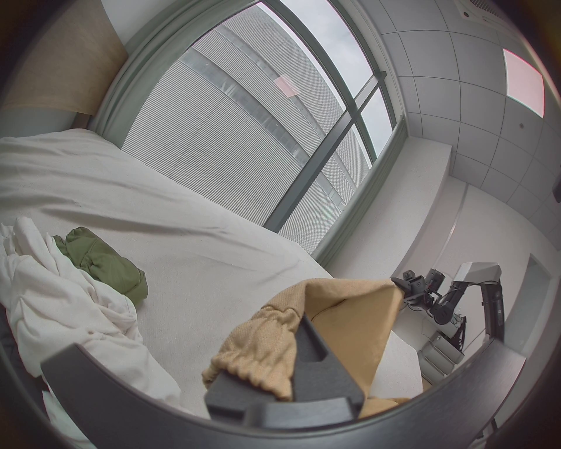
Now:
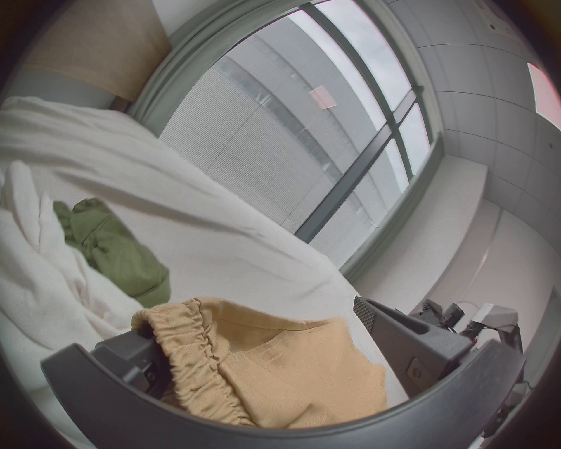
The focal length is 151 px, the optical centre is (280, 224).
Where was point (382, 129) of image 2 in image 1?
[344, 115]
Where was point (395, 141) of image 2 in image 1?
[355, 126]
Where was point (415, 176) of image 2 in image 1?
[378, 158]
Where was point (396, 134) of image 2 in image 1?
[357, 119]
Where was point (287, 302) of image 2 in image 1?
[247, 287]
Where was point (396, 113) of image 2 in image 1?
[357, 99]
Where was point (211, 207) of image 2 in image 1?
[175, 214]
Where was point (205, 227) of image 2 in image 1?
[171, 233]
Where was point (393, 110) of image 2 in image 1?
[354, 97]
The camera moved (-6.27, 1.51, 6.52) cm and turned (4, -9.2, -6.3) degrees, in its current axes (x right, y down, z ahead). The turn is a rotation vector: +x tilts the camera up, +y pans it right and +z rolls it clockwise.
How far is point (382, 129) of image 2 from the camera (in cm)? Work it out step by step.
In image 1: (344, 115)
Lens distortion: too large to triangulate
Depth by eye ≈ 122.8 cm
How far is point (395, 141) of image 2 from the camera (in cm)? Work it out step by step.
In image 1: (355, 126)
Lens distortion: too large to triangulate
Depth by eye ≈ 129.3 cm
